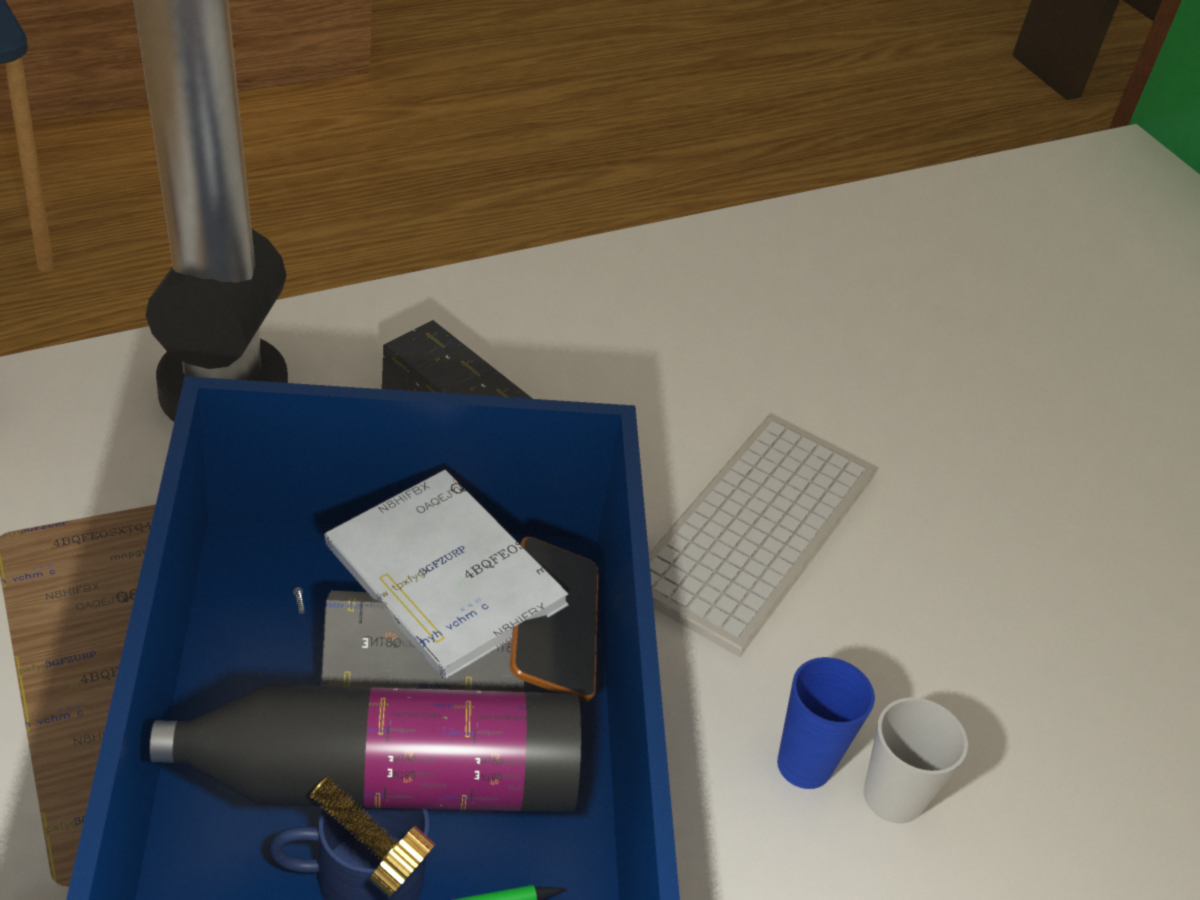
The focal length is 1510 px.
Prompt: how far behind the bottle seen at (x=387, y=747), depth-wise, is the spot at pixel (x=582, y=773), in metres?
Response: About 0.20 m.

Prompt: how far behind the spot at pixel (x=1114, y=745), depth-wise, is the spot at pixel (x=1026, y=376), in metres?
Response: About 0.37 m.

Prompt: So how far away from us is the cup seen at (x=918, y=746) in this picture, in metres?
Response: About 1.30 m.

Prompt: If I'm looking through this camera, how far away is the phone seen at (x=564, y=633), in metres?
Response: About 1.25 m.

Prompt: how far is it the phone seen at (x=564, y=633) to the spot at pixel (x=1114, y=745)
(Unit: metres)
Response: About 0.53 m.

